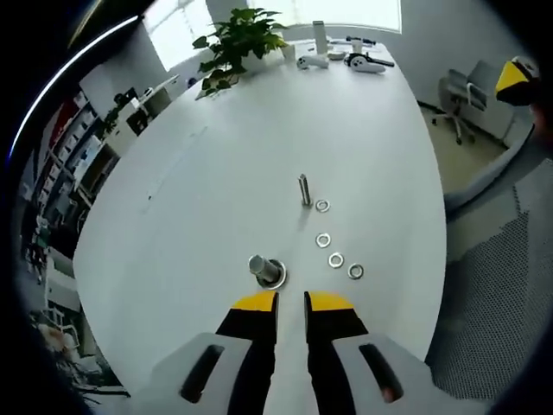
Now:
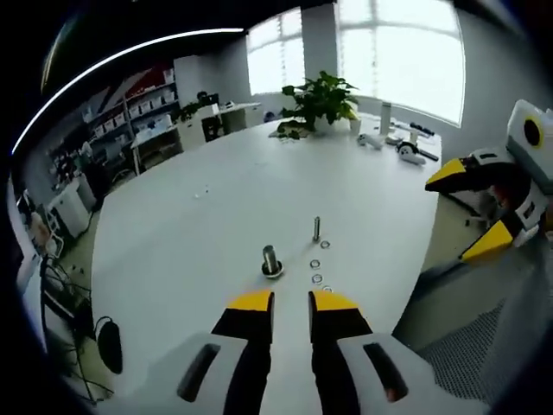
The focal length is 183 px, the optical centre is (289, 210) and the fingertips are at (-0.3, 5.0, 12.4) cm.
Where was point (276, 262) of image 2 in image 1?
[273, 268]
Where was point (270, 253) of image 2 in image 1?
[261, 266]
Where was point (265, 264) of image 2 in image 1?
[261, 277]
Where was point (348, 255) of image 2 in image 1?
[357, 210]
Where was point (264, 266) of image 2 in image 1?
[261, 278]
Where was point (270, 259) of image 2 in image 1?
[265, 271]
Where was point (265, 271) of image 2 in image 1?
[264, 282]
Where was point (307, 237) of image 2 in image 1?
[296, 205]
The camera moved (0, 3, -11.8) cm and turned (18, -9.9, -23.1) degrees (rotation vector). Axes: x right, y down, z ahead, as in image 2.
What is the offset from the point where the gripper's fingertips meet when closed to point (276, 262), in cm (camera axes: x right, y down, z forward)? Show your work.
In image 1: (273, 268)
Lens distortion: small
Corrected for the turn = (273, 268) rotated by (-18, 9.9, 23.1) degrees = (267, 331)
Shift in y = 331 - 262 = 69 px
Pixels from centre = 331 - 210 = 121 px
Depth = (focal length · move down - pixels from centre · move ahead) / shift = (183 · 3 - 121 · (-11.8)) / 69 = (549 - (-1427.8)) / 69 = 1976.8 / 69 = 28.6 cm
Right of the camera ≈ -2.2 cm
Down from the camera ≈ 8.3 cm
From the fingertips = (right, down, depth) - fingertips = (-2.2, 8.3, 28.6) - (-0.3, 5.0, 12.4) = (-1.9, 3.3, 16.2) cm
Would the fingertips close on that exact spot? no
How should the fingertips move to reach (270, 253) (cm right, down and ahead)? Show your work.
In image 1: (261, 266)
Lens distortion: small
Corrected for the turn = (261, 266) rotated by (-18, 9.9, 23.1) degrees = (256, 322)
Shift in y = 322 - 253 = 69 px
Pixels from centre = 322 - 210 = 112 px
Depth = (focal length · move down - pixels from centre · move ahead) / shift = (183 · 3 - 112 · (-11.8)) / 69 = (549 - (-1321.6)) / 69 = 1870.6 / 69 = 27.1 cm
Right of the camera ≈ -3.0 cm
Down from the camera ≈ 6.5 cm
From the fingertips = (right, down, depth) - fingertips = (-3.0, 6.5, 27.1) - (-0.3, 5.0, 12.4) = (-2.7, 1.5, 14.7) cm
Would the fingertips close on that exact spot? no
